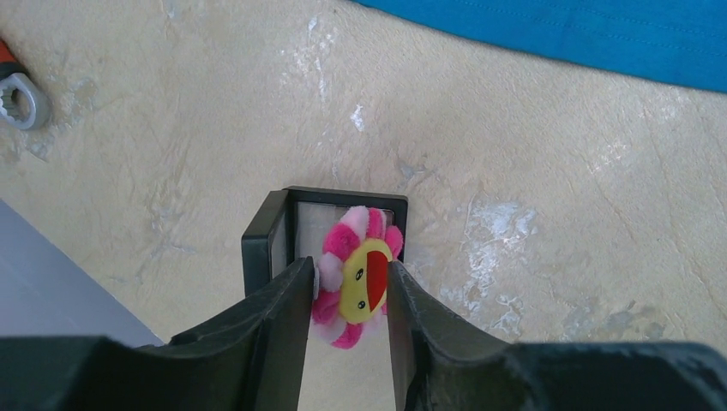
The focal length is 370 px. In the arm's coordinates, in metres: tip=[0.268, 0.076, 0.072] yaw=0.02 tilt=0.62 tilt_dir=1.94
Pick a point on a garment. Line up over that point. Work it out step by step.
Garment: pixel (650, 38)
Where the gripper would land: (353, 262)
Error right in the picture ≈ 0.117 m
Error up in the picture ≈ 0.093 m
Picture right, in the arm's axes = (cos(yaw), sin(yaw)) = (cos(0.02), sin(0.02)) = (1.000, 0.020)
Picture up, in the arm's axes = (-sin(yaw), cos(yaw)) = (-0.020, 1.000)
Move = error right × picture right + error up × picture up = 0.117 × (1.000, 0.020) + 0.093 × (-0.020, 1.000) = (0.115, 0.095) m
New position = tip + move = (0.268, 0.076) + (0.115, 0.095) = (0.383, 0.171) m
Distance to move = √(0.115² + 0.095²) = 0.149 m
Lined up to begin with (within 0.02 m)? 0.149 ≥ 0.02, so no
